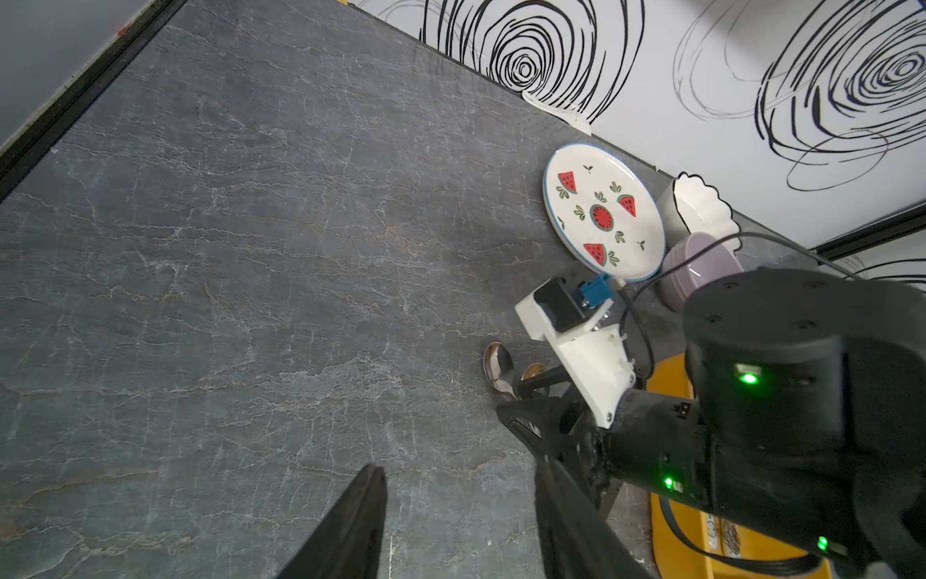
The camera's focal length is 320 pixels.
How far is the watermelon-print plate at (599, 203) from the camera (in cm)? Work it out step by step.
Actual size ≈ 20.3 cm
Edge pixels: (553, 155), (654, 272)
Apparent size = √((654 - 553)² + (272 - 155)²) = 155 px
Distance = focal length × actual size / apparent size = 320 × 20.3 / 155 = 41.9 cm
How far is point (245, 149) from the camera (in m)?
0.311
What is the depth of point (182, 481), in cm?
21.6
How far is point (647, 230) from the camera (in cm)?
47.5
